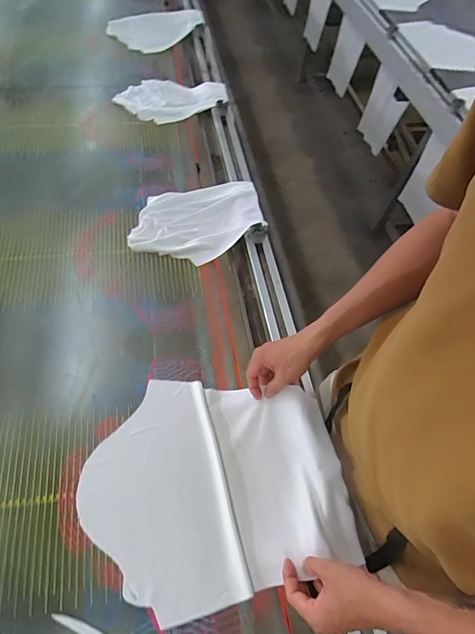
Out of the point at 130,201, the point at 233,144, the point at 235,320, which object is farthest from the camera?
the point at 233,144

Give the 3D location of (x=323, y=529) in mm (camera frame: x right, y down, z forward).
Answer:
(116, 304, 518)

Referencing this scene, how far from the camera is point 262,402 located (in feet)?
2.053

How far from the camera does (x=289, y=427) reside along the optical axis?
0.597 meters

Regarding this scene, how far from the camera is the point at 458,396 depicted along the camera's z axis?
0.306 metres

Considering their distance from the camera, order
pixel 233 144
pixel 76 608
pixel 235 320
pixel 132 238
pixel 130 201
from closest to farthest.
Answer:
1. pixel 76 608
2. pixel 235 320
3. pixel 132 238
4. pixel 130 201
5. pixel 233 144

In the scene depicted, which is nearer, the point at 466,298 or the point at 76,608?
the point at 466,298

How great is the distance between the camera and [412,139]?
2471mm

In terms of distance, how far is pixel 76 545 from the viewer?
490 mm

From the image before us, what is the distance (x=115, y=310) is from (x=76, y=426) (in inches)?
9.48

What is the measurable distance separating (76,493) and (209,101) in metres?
1.171

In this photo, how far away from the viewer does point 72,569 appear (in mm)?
473

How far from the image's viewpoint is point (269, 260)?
2.733ft

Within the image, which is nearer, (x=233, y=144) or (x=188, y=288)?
(x=188, y=288)

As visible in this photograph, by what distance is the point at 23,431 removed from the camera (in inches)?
22.26

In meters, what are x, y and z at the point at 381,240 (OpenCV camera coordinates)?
(0.771, -0.406, 2.184)

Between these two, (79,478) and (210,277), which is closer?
(79,478)

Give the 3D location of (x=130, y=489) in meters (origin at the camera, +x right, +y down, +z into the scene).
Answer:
(-0.173, 0.273, 0.544)

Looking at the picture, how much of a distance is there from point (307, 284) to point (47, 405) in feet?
5.099

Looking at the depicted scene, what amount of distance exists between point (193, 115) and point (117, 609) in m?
1.246

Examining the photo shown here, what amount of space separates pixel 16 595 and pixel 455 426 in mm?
575

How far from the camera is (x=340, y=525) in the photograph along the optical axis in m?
0.519

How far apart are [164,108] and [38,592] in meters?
1.259
